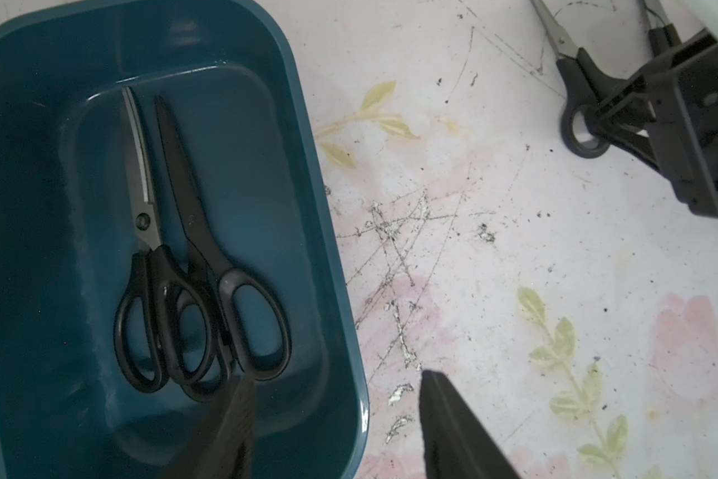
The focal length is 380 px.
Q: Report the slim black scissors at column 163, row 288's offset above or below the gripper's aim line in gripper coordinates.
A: down by 6.6 centimeters
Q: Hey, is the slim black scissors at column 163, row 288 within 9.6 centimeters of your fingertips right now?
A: nope
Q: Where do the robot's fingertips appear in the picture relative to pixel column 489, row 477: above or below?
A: above
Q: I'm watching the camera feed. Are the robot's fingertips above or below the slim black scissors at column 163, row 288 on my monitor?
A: below
